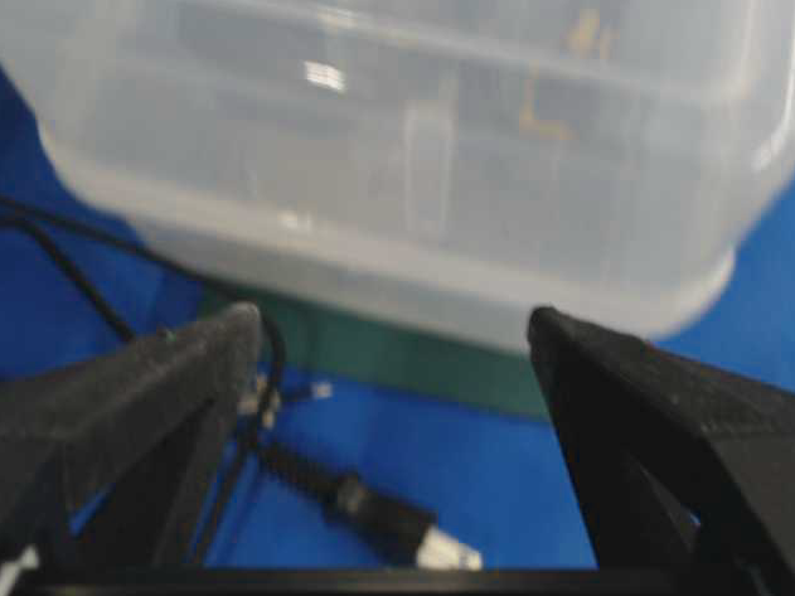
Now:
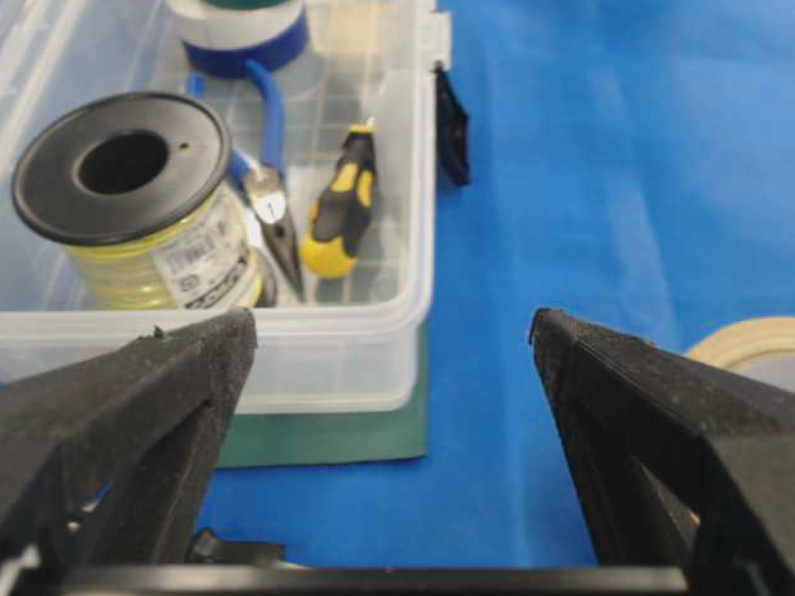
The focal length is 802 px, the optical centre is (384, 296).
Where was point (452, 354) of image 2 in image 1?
hidden
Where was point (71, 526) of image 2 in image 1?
on the gripper
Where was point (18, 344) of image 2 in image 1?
[167, 220]
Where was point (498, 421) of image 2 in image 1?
hidden
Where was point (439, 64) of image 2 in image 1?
out of view
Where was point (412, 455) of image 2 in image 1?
hidden
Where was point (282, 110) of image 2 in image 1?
out of view
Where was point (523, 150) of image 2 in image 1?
out of view
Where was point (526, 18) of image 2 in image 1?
out of view
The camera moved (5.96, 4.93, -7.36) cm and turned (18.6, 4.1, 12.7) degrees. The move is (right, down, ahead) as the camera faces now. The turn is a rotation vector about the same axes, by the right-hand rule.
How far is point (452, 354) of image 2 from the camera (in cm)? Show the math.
In image 1: hidden, so can't triangulate
Estimated depth ≈ 35.4 cm
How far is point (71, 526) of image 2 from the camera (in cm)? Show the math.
In image 1: it moves with the camera, so can't triangulate
Estimated depth ≈ 9.3 cm
